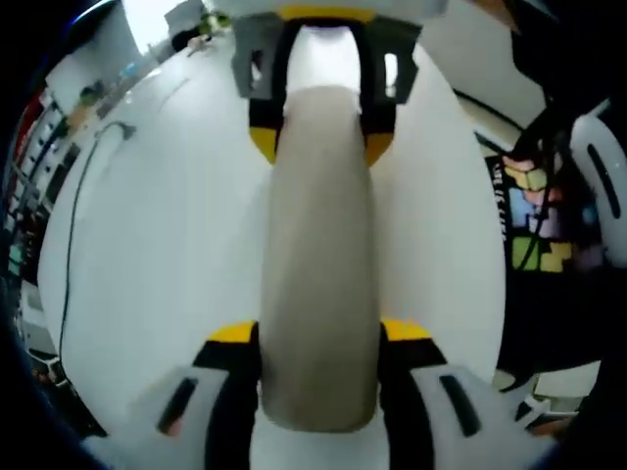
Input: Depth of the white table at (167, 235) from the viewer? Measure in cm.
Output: 15.1 centimetres
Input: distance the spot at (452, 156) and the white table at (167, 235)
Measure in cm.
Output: 29.8 centimetres
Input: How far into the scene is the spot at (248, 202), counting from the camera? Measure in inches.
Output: 6.3 inches
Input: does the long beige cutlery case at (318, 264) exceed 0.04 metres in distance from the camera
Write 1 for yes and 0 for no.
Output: 1
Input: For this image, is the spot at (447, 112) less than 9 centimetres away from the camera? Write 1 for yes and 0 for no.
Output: 0
